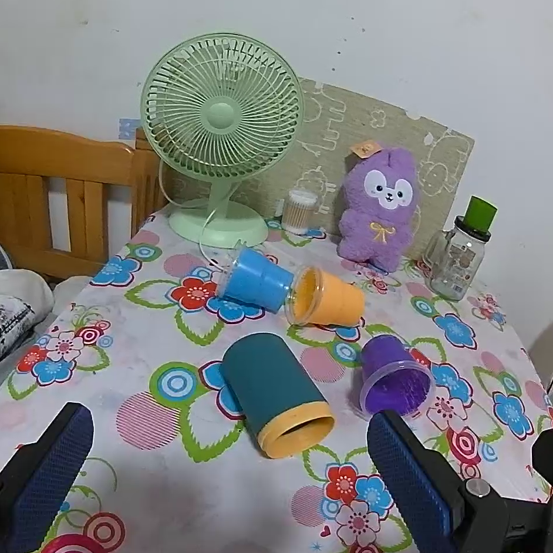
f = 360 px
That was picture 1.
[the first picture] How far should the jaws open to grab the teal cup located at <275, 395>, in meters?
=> 0.066 metres.
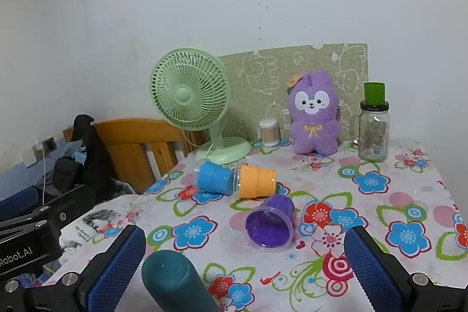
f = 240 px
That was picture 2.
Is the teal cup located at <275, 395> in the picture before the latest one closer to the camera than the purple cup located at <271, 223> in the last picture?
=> Yes.
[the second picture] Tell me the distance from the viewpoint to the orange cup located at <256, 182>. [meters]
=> 0.456 metres.
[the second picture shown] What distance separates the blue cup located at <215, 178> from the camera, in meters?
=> 0.498 metres.
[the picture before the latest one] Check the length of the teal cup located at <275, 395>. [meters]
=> 0.120 metres.
